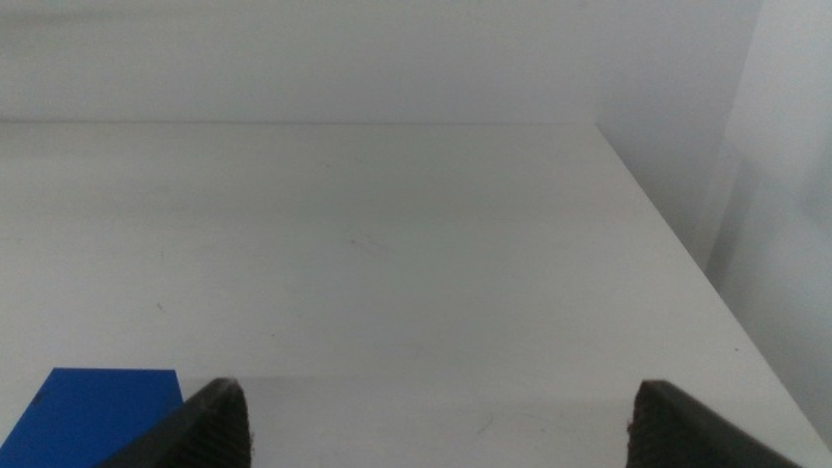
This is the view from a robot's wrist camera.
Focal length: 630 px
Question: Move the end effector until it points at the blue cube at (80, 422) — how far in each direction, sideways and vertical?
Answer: 5.2 in left, then 2.9 in down

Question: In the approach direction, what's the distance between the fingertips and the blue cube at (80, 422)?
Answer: 4.0 in

